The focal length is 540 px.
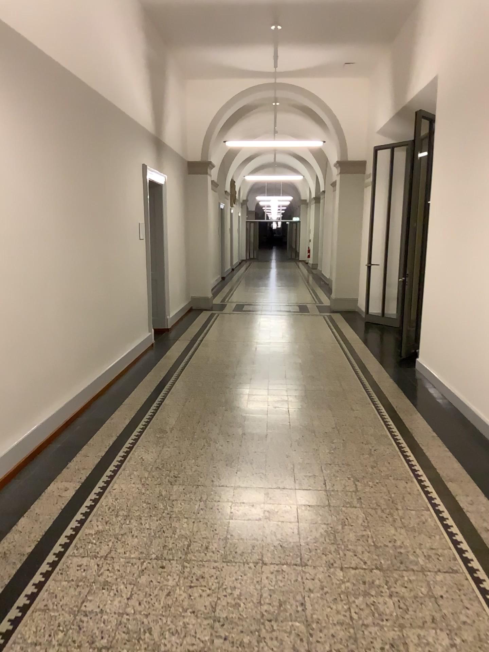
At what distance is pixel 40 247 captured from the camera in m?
4.04

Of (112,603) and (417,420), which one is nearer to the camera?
(112,603)

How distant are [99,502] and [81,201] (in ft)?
8.98

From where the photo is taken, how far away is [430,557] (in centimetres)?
281

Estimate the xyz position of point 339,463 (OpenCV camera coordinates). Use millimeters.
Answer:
(697, 1059, 3957)

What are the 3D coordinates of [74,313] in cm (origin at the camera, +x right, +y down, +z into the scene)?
(-148, -5, 473)

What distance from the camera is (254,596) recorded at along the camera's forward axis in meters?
2.49

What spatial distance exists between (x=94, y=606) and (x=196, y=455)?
1.68 meters

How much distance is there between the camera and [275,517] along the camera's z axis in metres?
3.19

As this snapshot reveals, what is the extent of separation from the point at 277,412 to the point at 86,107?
3318mm

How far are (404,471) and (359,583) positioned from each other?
140 centimetres

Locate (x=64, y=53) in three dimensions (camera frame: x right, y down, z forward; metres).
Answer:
(-1.48, -2.19, 4.47)

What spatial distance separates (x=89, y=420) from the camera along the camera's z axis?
4676 millimetres

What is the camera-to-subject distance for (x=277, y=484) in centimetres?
363

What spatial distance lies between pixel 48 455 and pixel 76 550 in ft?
4.55

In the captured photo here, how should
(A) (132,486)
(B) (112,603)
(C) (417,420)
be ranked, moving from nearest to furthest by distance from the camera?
(B) (112,603) < (A) (132,486) < (C) (417,420)

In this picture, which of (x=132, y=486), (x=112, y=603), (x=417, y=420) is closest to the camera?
(x=112, y=603)

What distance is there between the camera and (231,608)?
241 cm

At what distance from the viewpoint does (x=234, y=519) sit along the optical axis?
3162 millimetres

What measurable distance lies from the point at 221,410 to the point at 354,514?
1966 millimetres

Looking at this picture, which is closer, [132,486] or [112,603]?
[112,603]

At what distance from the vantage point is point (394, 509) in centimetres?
330
